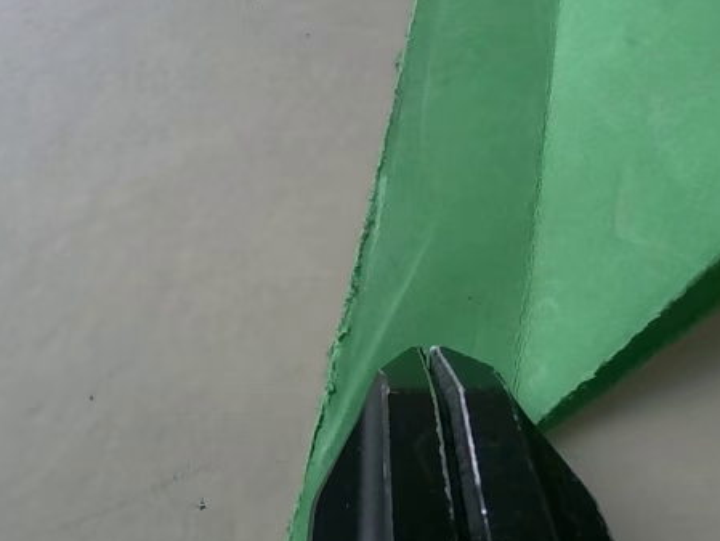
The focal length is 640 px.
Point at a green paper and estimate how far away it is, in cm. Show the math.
Pixel: (590, 158)
Edge pixels: (361, 242), (689, 323)
Size in the image = sqrt((689 - 361)^2 + (323 - 242)^2) = 338 px
Actual size ≈ 5.8 cm
Depth = focal length * actual size / size in the image = 640 * 5.8 / 338 = 11.0 cm
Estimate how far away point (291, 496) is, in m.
0.098
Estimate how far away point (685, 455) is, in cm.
9.4
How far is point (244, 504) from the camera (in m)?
0.098
